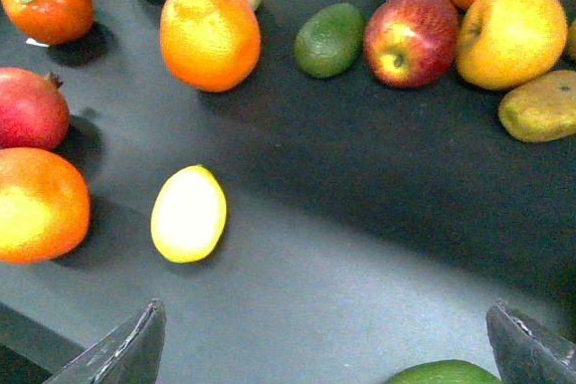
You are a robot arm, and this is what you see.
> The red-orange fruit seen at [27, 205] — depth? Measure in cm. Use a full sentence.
The camera sees the red-orange fruit seen at [27, 205] at a depth of 28.8 cm.
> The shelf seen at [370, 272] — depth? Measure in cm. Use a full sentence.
The camera sees the shelf seen at [370, 272] at a depth of 30.9 cm.
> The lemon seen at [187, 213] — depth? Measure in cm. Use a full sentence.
The camera sees the lemon seen at [187, 213] at a depth of 29.7 cm.
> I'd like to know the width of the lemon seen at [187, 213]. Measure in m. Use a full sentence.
A gripper closing on the lemon seen at [187, 213] needs an opening of about 0.058 m.
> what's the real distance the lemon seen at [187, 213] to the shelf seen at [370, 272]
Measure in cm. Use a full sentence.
The segment joining the lemon seen at [187, 213] and the shelf seen at [370, 272] has a length of 14.7 cm.
